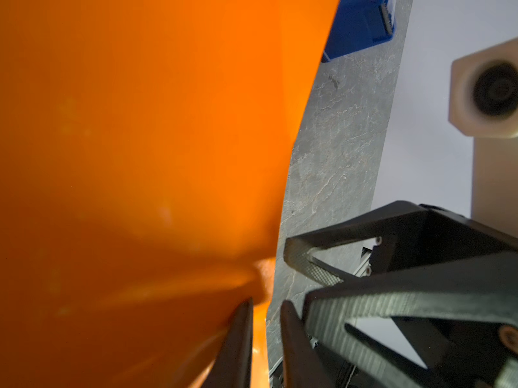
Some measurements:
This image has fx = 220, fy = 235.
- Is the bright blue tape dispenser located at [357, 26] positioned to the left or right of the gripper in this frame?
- right
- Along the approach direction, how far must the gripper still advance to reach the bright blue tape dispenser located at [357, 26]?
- 146 mm
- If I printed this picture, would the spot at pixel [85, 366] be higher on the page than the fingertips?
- no
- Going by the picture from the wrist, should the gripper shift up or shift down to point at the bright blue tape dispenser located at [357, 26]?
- up
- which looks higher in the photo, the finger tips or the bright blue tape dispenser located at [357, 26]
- the bright blue tape dispenser located at [357, 26]
